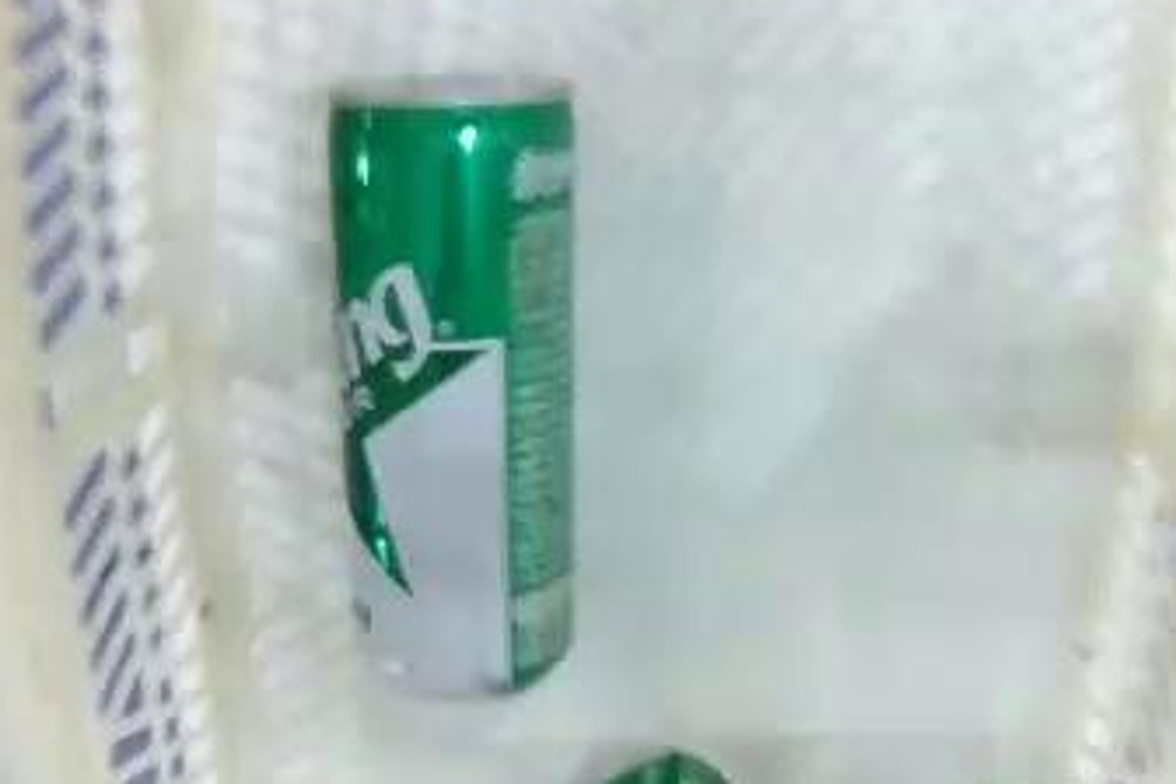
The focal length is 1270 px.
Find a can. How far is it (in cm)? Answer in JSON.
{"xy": [449, 166], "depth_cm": 23.9}
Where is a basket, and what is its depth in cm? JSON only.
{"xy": [1149, 99], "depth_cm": 26.4}
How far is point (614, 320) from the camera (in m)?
0.296
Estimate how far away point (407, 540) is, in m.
0.274
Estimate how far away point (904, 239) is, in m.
0.282
